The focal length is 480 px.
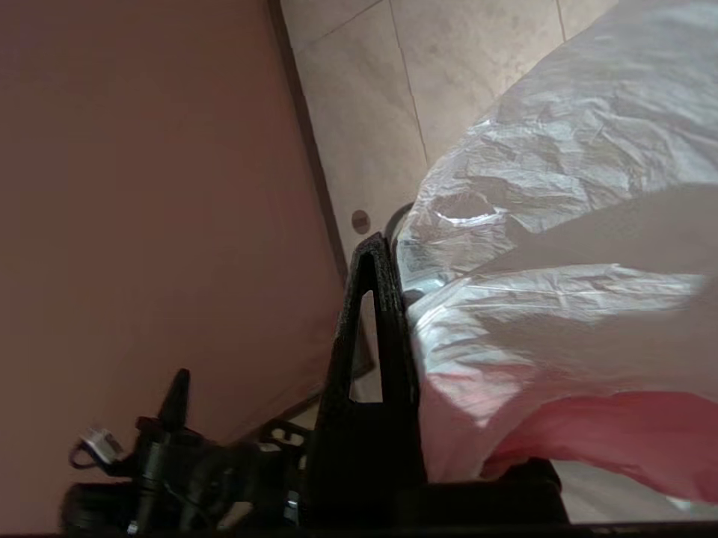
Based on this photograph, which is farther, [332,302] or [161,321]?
[332,302]

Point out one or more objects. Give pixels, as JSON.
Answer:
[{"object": "new bag", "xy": [587, 223]}]

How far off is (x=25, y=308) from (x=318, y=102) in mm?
748

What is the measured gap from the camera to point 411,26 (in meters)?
0.943

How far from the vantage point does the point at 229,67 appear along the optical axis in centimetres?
105.1

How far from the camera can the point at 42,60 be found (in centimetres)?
79.8

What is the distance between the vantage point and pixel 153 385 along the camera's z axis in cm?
87.6

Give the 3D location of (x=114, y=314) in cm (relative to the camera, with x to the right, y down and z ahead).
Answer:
(-43.0, 8.1, 84.0)

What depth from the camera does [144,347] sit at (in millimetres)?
871

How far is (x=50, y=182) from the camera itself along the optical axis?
792mm

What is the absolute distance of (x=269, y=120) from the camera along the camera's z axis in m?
1.113

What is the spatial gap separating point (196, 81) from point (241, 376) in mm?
620

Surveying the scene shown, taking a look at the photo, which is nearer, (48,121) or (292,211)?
(48,121)

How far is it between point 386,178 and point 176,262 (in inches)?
18.86

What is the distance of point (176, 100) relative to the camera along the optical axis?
0.959 metres

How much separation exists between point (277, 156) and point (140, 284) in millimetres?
429

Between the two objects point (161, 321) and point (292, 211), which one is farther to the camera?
point (292, 211)

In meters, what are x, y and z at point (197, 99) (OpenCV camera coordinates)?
(-0.336, -0.351, 0.992)
